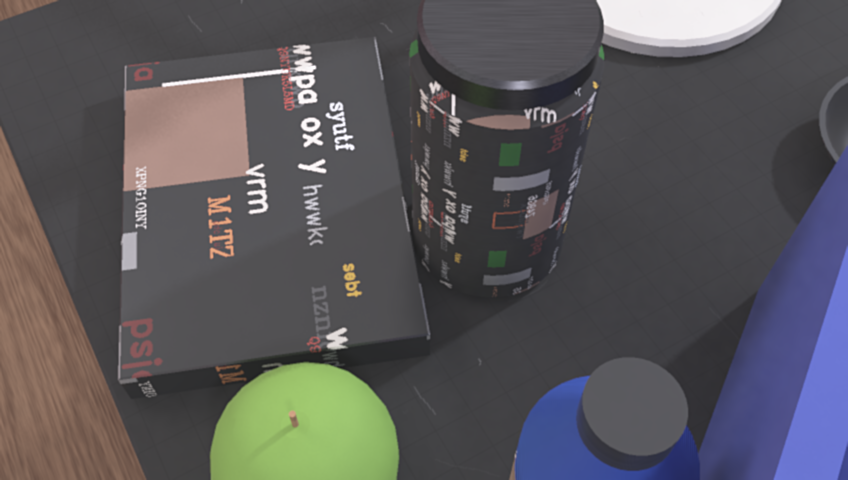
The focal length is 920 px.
* **the spot at pixel [121, 336] range from camera:** 41.2 centimeters
* **the box seen at [262, 219] vs the jar seen at [499, 135] nearer camera:** the jar
* **the jar seen at [499, 135] distance from the box seen at [262, 219]:** 15.4 centimeters
* **distance the spot at pixel [392, 234] to the spot at pixel [109, 418]:** 105.9 centimeters
* **depth to the spot at pixel [109, 418]:** 136.1 centimeters
* **viewer distance to the spot at pixel [392, 234]:** 44.1 centimeters
* **the spot at pixel [39, 313] distance to camera:** 145.7 centimeters
* **the spot at pixel [190, 211] depth:** 44.9 centimeters
